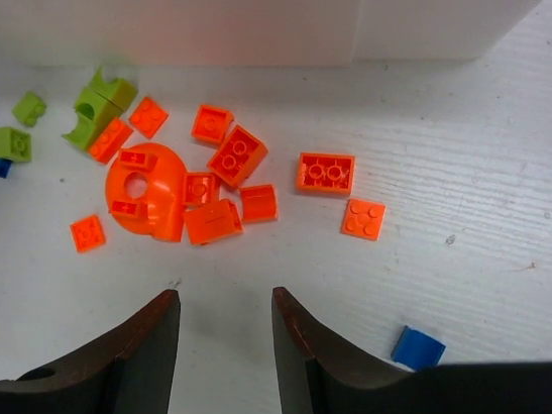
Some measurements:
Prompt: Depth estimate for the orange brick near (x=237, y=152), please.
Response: 18.0 centimeters

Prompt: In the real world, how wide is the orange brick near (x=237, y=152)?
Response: 1.8 centimeters

